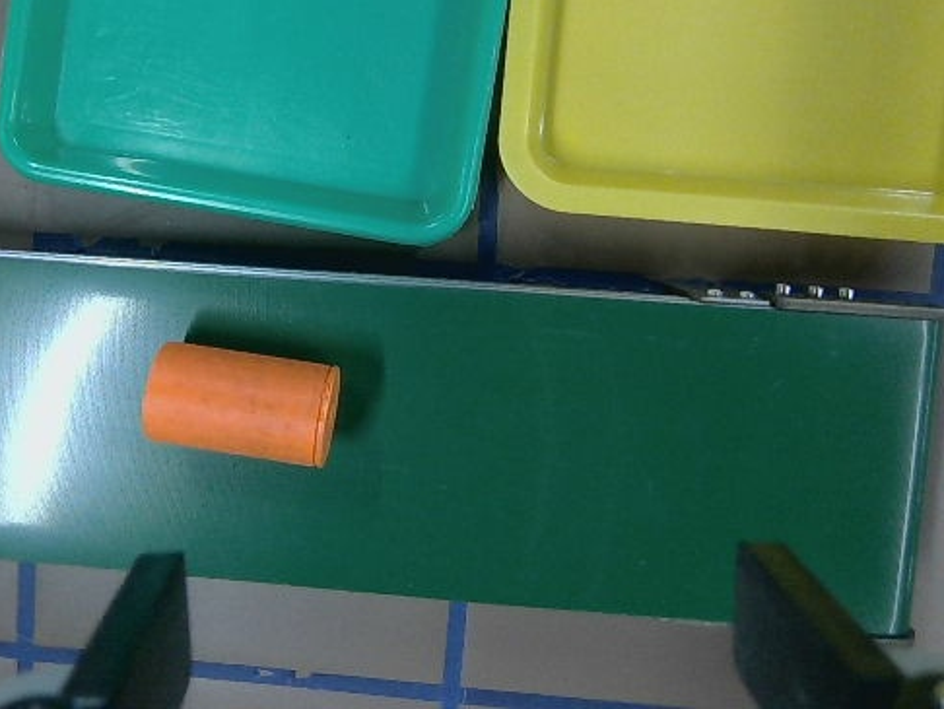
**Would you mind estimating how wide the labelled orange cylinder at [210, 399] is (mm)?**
Roughly 45 millimetres.

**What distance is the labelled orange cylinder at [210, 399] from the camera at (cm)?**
Roughly 40.6 centimetres from the viewpoint.

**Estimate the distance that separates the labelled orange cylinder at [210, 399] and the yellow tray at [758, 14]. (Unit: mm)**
That's roughly 332 millimetres.

